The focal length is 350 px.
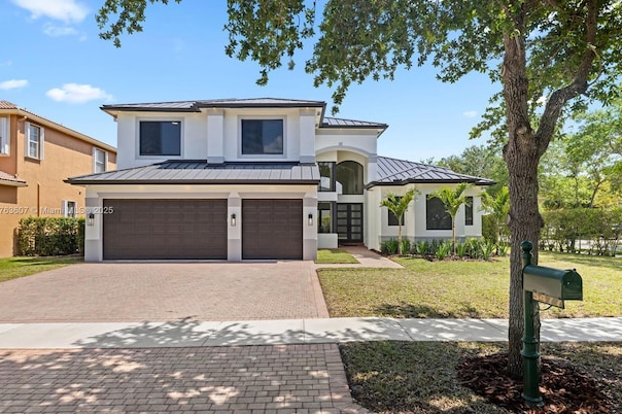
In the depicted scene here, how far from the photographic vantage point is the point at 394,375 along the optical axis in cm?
431

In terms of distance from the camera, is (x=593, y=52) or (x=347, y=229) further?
(x=347, y=229)

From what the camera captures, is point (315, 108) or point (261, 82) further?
point (315, 108)

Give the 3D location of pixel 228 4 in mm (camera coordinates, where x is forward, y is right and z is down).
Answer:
(5663, -1347, -3292)

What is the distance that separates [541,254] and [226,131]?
18198 mm

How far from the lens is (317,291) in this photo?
925 centimetres

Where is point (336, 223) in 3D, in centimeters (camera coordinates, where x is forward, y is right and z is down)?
(2075, 153, 103)

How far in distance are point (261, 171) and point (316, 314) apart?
34.1ft

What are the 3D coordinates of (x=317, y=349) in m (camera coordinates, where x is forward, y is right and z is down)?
(5.25, 0.10, 2.18)

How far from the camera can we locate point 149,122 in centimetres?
1870

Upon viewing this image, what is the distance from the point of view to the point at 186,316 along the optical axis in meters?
7.14

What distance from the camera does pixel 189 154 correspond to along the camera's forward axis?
18742 millimetres

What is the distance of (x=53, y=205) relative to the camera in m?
20.2

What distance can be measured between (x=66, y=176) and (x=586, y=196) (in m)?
40.7

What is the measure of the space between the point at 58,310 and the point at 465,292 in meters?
9.74

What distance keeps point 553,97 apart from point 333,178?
650 inches

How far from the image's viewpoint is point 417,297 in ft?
28.3

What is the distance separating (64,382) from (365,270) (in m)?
9.74

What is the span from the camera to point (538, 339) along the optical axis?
3937mm

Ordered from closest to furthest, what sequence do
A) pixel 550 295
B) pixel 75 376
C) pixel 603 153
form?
pixel 550 295, pixel 75 376, pixel 603 153

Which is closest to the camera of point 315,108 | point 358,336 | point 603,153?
point 358,336

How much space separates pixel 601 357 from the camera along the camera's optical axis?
190 inches
